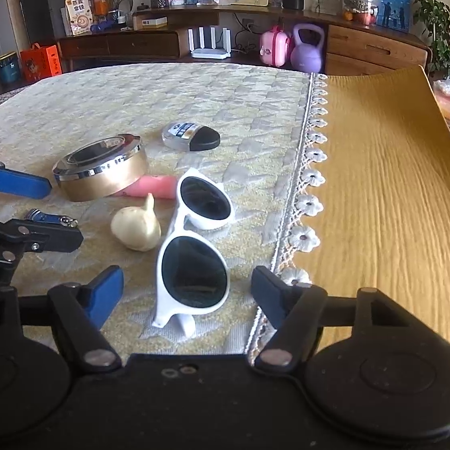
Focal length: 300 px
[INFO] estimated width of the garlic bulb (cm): 2.7
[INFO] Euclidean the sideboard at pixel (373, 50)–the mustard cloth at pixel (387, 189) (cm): 128.8
